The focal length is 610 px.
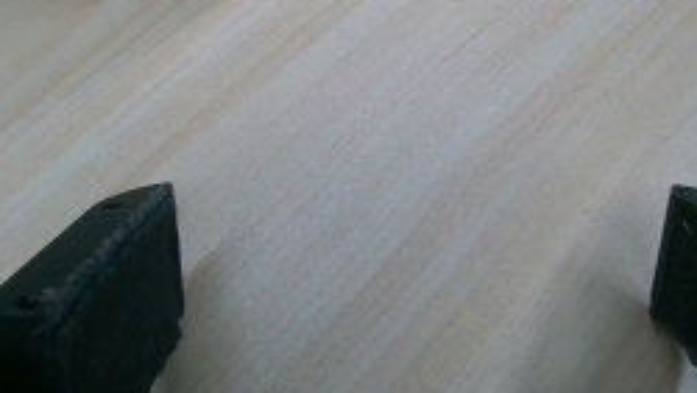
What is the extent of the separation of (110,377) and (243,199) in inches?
1.92

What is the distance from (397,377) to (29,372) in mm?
56

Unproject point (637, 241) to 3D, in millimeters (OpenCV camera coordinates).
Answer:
(53, 8, 109)

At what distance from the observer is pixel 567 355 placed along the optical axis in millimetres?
101

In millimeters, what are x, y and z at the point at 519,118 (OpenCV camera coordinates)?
(35, -16, 121)

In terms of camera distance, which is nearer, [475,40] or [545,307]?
[545,307]

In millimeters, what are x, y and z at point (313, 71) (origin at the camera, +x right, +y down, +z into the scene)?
(-7, -26, 127)

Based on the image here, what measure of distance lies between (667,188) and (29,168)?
0.404ft

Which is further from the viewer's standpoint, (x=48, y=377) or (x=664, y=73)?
(x=664, y=73)

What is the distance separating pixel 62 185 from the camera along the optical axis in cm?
11.7

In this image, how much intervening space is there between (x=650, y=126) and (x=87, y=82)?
0.116m

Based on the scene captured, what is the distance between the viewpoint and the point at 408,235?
11.1cm

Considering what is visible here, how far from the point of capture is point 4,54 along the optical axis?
5.16 inches

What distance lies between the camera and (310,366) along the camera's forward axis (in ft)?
0.330

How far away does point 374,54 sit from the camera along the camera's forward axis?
0.424 feet

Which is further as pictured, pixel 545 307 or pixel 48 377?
pixel 545 307

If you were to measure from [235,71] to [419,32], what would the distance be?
0.133ft

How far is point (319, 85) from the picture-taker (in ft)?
0.412

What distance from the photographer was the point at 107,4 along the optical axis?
0.137 metres

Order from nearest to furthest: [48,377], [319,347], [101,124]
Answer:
1. [48,377]
2. [319,347]
3. [101,124]

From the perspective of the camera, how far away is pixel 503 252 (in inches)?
4.28

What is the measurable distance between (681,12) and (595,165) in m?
0.048

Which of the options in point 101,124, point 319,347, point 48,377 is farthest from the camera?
point 101,124
